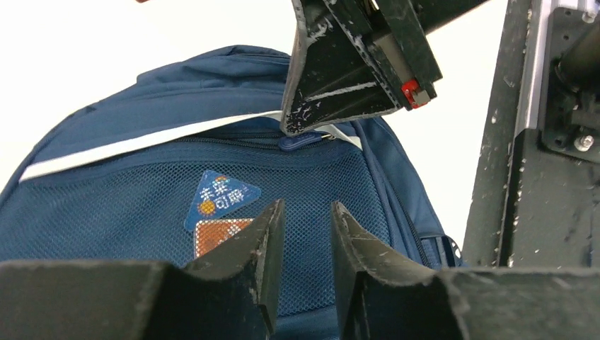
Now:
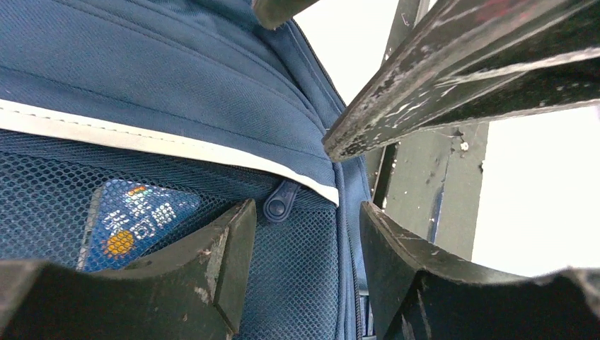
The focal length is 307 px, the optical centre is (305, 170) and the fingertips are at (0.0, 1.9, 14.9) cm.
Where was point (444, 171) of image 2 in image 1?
[589, 226]
